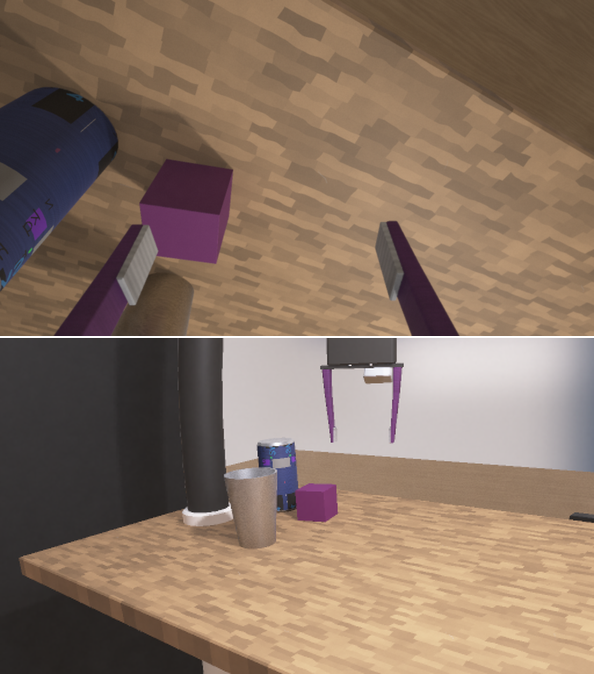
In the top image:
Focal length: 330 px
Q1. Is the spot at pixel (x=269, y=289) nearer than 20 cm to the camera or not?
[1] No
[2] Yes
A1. 1

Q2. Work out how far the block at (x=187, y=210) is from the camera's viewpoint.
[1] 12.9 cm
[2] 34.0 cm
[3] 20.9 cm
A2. 3

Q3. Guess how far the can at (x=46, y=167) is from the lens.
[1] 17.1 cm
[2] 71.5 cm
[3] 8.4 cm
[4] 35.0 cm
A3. 1

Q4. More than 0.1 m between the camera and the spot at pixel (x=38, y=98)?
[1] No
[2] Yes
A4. 2

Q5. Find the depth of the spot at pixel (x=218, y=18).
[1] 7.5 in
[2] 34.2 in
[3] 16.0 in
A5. 1

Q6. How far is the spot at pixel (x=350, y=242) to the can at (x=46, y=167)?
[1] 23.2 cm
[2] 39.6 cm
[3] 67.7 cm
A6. 1

